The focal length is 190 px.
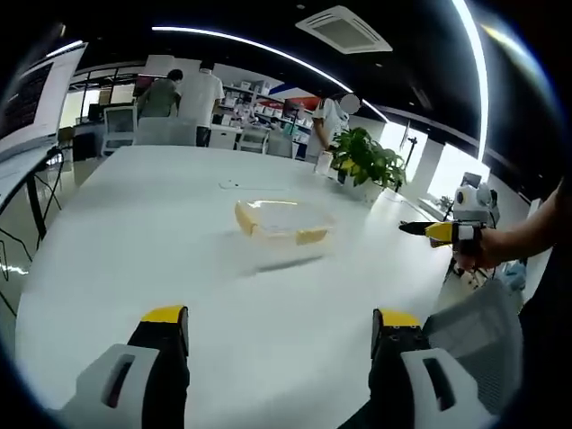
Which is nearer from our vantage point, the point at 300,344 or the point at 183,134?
the point at 300,344

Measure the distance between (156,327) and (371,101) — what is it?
6.382m

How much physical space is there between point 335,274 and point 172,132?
134.0cm

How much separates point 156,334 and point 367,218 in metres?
0.718

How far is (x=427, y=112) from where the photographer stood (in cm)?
364.9

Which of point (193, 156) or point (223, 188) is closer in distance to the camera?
point (223, 188)

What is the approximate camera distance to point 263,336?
0.186 meters

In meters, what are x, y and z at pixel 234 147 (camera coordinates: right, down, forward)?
(-0.844, -1.115, 2.926)

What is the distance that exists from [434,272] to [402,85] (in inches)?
193.85

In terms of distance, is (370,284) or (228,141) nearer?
(370,284)

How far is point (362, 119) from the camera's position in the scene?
583.1 centimetres

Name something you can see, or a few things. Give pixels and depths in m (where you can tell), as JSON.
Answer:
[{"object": "potted green plant", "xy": [368, 159], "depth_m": 0.765}, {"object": "white table", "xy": [132, 242], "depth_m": 0.236}, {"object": "clear plastic food container", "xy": [278, 224]}]

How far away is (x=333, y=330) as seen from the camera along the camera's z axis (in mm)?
217

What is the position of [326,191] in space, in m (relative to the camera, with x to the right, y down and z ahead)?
(0.174, -0.102, 0.815)

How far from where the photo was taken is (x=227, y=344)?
6.42 inches

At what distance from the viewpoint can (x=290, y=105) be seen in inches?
152.76

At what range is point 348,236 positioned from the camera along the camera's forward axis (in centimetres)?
48.1

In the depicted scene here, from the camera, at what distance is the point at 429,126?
4.084 m
